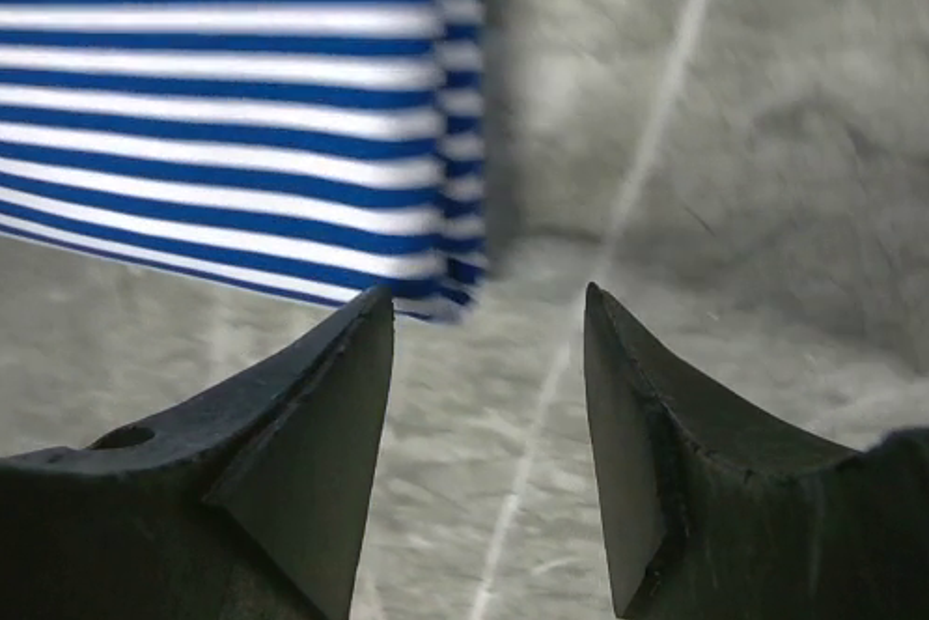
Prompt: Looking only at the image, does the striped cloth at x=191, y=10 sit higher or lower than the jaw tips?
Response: higher

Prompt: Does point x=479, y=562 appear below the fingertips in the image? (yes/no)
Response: yes

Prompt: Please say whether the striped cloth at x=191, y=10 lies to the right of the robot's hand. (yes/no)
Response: no

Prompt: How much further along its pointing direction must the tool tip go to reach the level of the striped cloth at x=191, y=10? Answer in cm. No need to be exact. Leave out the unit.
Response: 5

